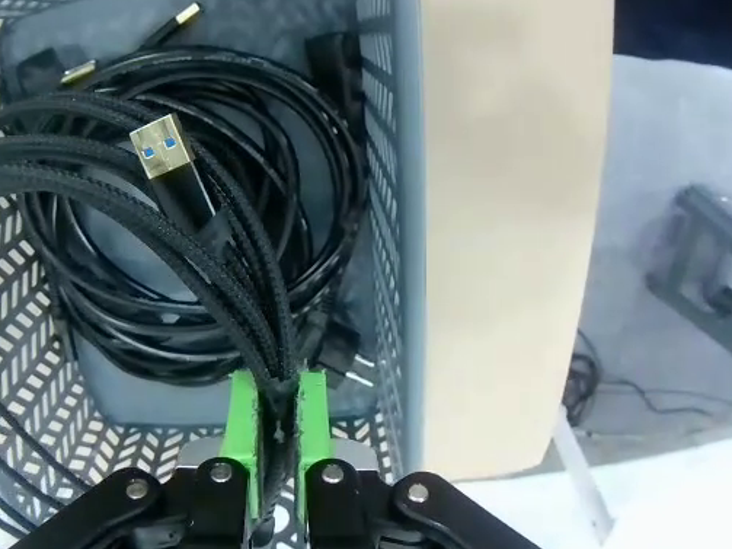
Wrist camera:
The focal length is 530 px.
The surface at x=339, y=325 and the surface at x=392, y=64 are 181 millimetres apart.
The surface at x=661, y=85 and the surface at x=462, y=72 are 1111 millimetres apart.
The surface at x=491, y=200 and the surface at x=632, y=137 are 1064 millimetres apart.
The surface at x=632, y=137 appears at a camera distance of 1142 millimetres.
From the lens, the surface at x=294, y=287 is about 265 millimetres away.
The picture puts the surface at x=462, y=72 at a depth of 259 millimetres.
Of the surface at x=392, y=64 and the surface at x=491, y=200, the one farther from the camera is the surface at x=491, y=200.
